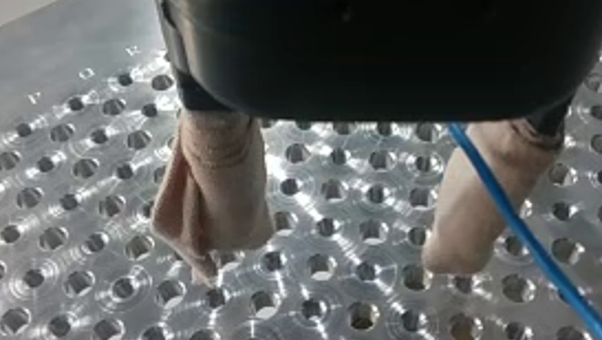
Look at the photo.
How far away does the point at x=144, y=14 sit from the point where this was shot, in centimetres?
27.9
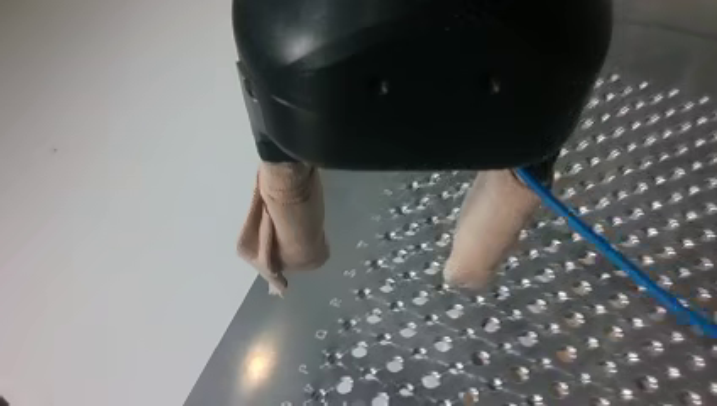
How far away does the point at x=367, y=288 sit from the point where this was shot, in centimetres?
29.3
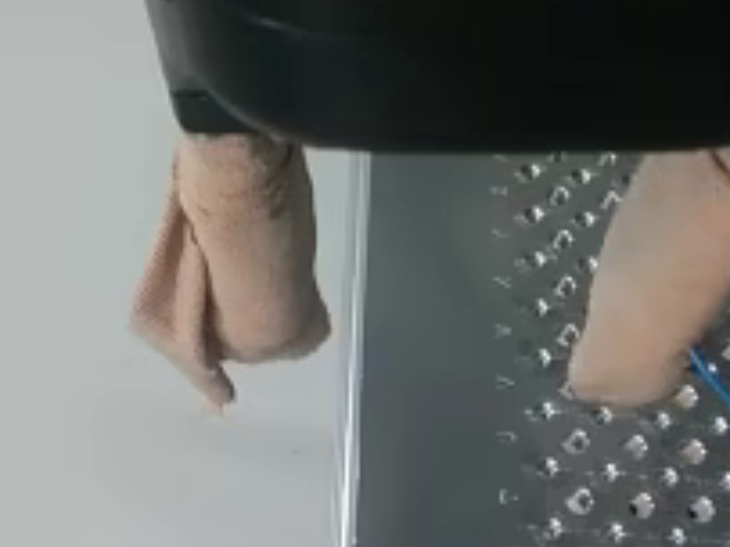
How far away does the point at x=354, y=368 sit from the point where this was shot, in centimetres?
36.9
